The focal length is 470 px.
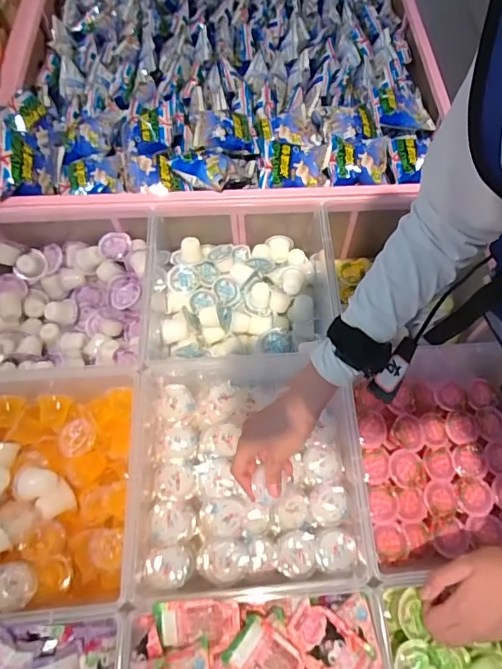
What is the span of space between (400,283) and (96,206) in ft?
1.587

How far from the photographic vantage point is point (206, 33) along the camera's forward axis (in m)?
0.957

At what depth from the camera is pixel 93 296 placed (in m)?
0.771

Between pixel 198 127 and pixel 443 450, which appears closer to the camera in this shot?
pixel 443 450

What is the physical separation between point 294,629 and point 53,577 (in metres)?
0.277

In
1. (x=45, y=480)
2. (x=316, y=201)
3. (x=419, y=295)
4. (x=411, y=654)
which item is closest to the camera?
(x=419, y=295)

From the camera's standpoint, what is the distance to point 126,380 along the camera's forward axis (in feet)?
2.035

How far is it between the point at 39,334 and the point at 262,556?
44.8 centimetres

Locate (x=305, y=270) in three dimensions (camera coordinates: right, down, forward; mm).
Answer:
(91, -107, 761)

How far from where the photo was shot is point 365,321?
18.02 inches

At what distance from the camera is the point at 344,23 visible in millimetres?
975

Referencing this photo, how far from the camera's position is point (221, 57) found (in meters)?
0.924

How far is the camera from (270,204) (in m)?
0.708

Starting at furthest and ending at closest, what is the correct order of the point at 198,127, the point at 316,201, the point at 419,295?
the point at 198,127
the point at 316,201
the point at 419,295

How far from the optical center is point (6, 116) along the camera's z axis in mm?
746

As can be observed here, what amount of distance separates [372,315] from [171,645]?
14.70 inches

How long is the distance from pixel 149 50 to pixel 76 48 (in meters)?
0.154

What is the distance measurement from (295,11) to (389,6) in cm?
21.3

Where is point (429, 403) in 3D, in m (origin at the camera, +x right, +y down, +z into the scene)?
(0.261, 0.098, 0.678)

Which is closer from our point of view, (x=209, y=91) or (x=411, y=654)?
(x=411, y=654)

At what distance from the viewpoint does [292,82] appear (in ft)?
2.976

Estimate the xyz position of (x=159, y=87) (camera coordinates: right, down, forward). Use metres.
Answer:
(-0.173, -0.476, 0.894)

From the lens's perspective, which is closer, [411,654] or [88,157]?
[411,654]
